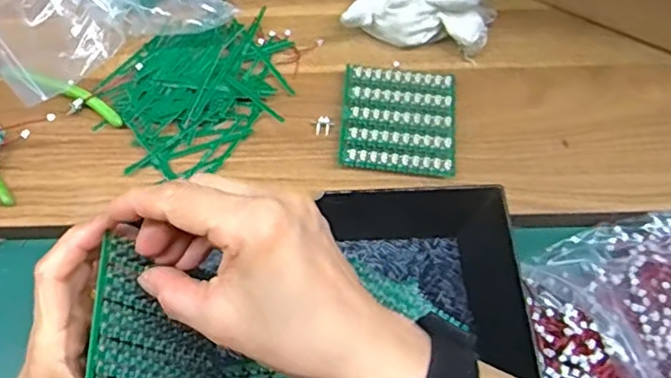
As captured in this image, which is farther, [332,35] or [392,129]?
[332,35]

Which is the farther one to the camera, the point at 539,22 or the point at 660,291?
the point at 539,22

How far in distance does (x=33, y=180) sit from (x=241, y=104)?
0.543ft

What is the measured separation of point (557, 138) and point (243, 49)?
0.808 feet

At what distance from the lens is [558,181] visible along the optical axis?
47.2cm

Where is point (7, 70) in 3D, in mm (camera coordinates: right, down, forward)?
(-254, -93, 441)

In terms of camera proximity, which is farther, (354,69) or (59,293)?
(354,69)

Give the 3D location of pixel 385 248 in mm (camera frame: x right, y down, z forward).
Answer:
(34, 43, 446)

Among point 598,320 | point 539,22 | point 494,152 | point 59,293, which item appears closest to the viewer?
point 59,293

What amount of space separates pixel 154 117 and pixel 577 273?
325mm

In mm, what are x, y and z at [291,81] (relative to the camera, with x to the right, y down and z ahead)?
(-36, -84, 481)

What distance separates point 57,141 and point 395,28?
0.27 m

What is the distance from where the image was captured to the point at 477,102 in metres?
0.49

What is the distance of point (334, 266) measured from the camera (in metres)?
0.25

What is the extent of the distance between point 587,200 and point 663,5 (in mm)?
159

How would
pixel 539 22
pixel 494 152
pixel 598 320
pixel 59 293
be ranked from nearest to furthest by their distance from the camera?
pixel 59 293 < pixel 598 320 < pixel 494 152 < pixel 539 22

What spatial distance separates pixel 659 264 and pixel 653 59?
0.560 ft

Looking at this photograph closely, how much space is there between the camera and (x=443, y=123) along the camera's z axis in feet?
1.53

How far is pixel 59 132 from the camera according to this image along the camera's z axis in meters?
0.43

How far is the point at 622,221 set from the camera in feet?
1.57

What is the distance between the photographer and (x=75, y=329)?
0.28m

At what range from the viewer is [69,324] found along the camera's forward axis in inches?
10.84

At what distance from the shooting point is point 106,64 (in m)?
0.46
